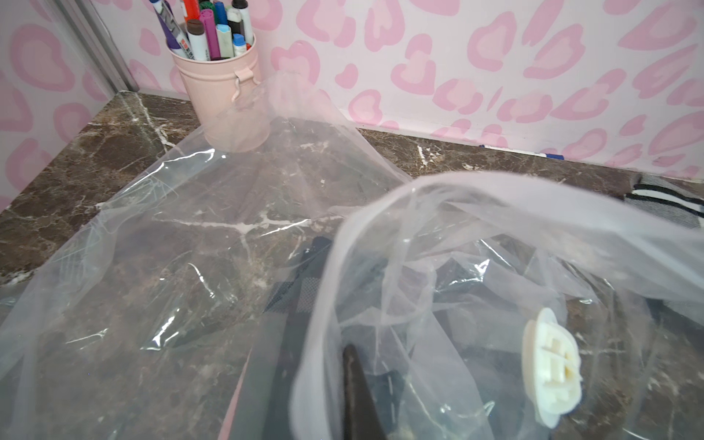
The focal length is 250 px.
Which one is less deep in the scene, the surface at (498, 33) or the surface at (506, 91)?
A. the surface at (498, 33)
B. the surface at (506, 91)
A
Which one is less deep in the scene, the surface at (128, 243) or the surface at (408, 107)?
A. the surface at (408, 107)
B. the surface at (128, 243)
B
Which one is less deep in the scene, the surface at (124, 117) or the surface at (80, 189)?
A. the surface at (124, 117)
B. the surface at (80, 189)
B
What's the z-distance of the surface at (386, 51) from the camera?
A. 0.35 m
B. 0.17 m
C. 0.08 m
A
